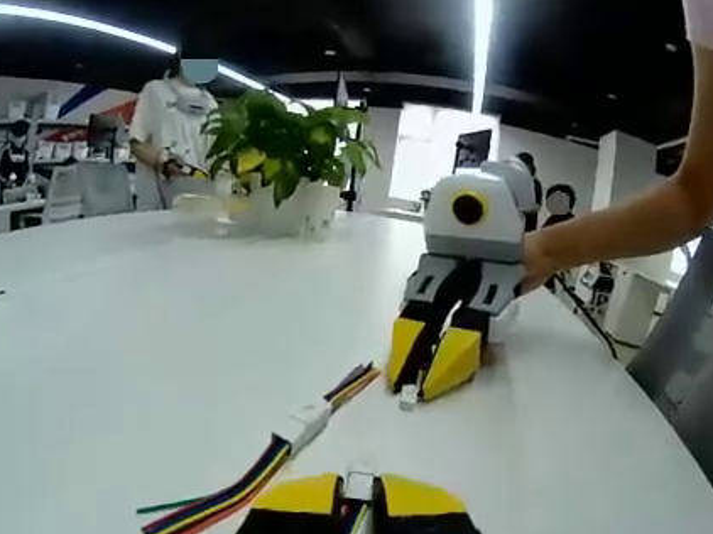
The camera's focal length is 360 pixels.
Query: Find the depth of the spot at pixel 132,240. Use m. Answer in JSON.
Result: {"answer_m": 0.546}
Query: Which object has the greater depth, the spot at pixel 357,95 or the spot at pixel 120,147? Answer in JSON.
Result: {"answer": "spot at pixel 357,95"}
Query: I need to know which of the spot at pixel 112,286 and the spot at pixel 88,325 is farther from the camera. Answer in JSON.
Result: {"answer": "spot at pixel 112,286"}
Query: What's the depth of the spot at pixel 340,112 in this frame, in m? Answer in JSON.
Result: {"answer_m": 0.692}
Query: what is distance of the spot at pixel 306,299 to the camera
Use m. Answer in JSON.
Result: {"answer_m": 0.334}
